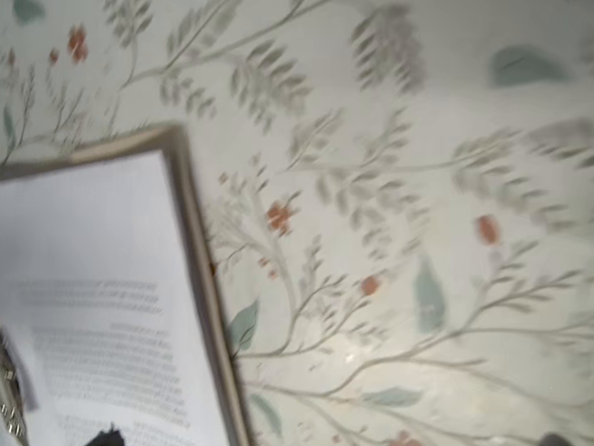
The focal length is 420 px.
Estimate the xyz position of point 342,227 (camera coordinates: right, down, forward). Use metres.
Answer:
(0.019, 0.002, 0.166)

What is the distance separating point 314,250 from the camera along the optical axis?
0.577 feet

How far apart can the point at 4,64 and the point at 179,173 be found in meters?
0.152

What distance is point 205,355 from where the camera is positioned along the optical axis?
0.216 metres

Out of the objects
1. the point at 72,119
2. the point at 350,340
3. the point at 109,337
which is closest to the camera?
the point at 350,340

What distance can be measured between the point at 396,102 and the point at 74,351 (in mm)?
271

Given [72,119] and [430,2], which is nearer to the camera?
[430,2]

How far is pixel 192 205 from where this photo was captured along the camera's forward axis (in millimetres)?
205

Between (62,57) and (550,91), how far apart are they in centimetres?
23.8

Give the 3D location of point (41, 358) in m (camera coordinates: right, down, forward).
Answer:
(-0.188, 0.094, 0.327)

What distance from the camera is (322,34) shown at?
15.2 cm

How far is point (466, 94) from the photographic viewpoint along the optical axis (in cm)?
12.9

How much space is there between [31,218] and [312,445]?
0.727 ft

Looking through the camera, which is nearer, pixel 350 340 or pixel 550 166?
pixel 550 166

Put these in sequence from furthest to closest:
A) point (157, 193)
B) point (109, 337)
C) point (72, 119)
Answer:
point (109, 337) → point (72, 119) → point (157, 193)

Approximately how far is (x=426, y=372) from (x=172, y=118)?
154 mm

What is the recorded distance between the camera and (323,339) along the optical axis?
0.604ft

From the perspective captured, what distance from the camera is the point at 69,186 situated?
0.817ft

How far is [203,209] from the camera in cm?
20.5

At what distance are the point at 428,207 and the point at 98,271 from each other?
0.657 ft

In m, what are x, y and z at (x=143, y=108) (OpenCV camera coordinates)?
(-0.074, -0.053, 0.212)

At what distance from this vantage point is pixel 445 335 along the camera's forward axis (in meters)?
0.152

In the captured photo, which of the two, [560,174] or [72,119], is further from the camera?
[72,119]
